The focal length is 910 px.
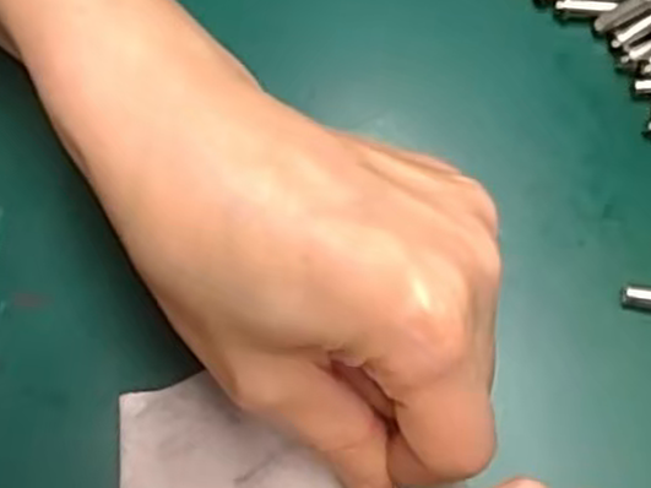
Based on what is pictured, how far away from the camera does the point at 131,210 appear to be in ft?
0.623

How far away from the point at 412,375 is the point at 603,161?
0.124m

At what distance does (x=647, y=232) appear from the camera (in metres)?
0.255

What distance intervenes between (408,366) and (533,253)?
96 millimetres

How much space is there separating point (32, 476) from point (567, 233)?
0.159m

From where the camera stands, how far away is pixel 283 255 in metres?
0.178

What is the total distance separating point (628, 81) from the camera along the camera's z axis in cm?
27.4

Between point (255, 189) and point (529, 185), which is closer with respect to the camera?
point (255, 189)

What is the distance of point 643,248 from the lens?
0.253 metres

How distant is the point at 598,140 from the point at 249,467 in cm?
14.1

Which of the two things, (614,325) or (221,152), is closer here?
(221,152)

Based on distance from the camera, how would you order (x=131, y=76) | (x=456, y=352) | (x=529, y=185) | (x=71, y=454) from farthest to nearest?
(x=529, y=185), (x=71, y=454), (x=131, y=76), (x=456, y=352)

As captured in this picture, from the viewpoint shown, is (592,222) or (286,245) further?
(592,222)

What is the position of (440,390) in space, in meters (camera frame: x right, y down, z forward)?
(0.023, 0.029, 0.177)

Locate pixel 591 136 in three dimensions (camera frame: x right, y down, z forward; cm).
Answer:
(8.1, -3.3, 27.2)

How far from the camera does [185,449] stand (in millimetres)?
234

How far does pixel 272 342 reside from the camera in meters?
0.186

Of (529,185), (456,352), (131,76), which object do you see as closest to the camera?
(456,352)

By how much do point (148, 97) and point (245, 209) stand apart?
0.034 meters

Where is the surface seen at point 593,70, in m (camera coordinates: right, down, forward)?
(0.084, -0.054, 0.279)

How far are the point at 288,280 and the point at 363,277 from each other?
0.015 m

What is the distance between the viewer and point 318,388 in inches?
7.92

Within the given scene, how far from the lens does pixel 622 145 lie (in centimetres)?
27.0
